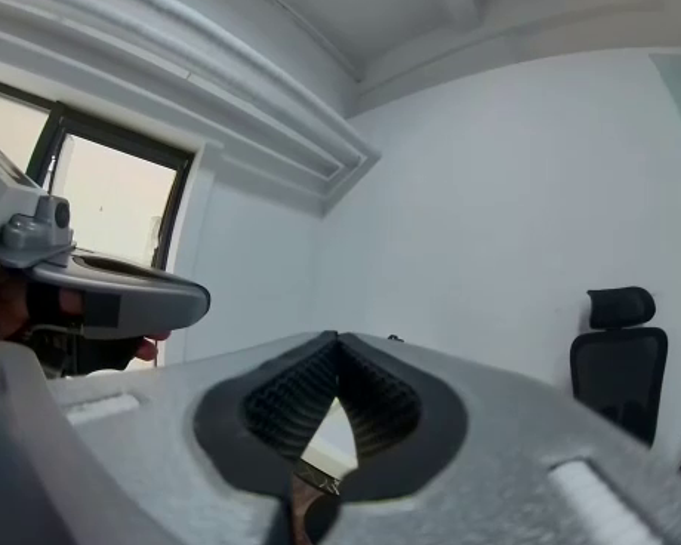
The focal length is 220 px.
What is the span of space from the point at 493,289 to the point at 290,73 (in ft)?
6.968

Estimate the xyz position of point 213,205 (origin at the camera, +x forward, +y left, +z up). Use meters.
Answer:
(1.195, 0.770, 0.384)

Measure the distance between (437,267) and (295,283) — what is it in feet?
3.351

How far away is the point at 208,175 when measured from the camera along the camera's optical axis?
1123 mm

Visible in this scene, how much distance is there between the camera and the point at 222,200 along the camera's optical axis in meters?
1.232

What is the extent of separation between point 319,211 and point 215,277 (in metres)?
0.995

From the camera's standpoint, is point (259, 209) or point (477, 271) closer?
point (477, 271)

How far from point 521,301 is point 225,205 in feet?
5.719

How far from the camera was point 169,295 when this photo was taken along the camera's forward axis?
125 mm

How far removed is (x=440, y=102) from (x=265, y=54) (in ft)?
4.641

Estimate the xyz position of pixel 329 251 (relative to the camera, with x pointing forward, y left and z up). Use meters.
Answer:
(1.807, 0.089, 0.172)

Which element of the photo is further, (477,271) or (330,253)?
(330,253)

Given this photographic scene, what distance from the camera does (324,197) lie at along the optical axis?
74.02 inches

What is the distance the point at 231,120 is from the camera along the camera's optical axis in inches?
44.22

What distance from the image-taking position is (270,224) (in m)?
1.503

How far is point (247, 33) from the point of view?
1.010 m

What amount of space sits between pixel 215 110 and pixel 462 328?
192.5 centimetres

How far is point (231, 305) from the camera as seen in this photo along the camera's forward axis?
1.358 m

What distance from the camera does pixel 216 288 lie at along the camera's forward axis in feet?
4.188

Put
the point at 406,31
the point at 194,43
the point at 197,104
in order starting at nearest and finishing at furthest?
the point at 194,43 < the point at 197,104 < the point at 406,31

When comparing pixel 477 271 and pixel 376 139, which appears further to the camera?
pixel 376 139

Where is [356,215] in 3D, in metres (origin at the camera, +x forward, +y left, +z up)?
(1.667, -0.121, 0.432)

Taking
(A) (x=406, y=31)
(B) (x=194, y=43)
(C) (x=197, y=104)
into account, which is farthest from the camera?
(A) (x=406, y=31)
